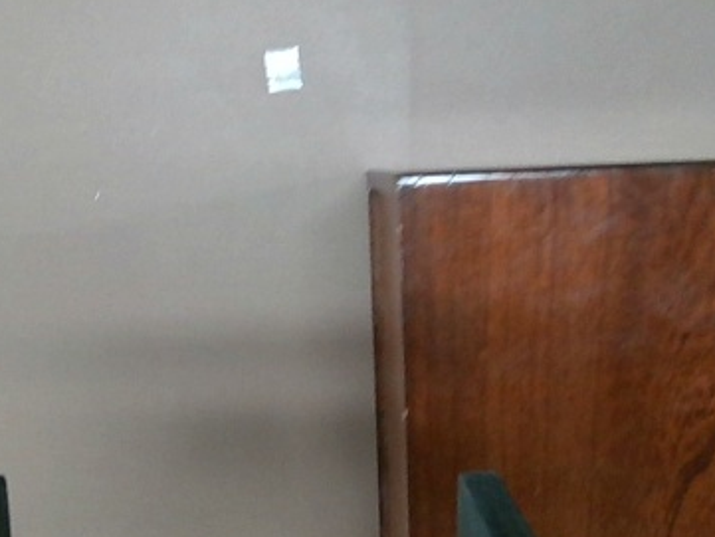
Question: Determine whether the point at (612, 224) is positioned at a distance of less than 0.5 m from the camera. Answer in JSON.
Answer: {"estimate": true}

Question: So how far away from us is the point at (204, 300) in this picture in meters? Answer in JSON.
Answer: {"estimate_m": 0.564}

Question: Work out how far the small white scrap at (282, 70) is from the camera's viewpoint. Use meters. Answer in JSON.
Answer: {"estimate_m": 0.546}

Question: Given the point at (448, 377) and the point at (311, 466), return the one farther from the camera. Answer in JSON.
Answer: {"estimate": "point at (311, 466)"}

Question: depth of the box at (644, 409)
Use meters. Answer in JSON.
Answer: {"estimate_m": 0.375}

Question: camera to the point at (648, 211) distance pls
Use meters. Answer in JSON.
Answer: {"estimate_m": 0.364}

